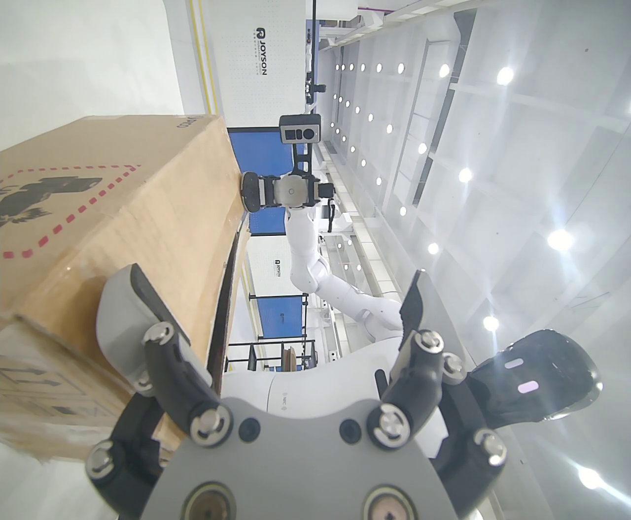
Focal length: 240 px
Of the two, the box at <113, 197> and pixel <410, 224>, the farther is pixel <410, 224>.
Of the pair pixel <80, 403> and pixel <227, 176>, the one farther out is pixel <227, 176>.
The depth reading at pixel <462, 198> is 4.7 meters.
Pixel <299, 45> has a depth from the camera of 2.1 meters.
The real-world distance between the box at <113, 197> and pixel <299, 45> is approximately 2.9 meters.
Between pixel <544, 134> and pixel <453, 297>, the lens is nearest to pixel <544, 134>.
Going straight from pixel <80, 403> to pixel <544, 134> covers 5.2 meters.
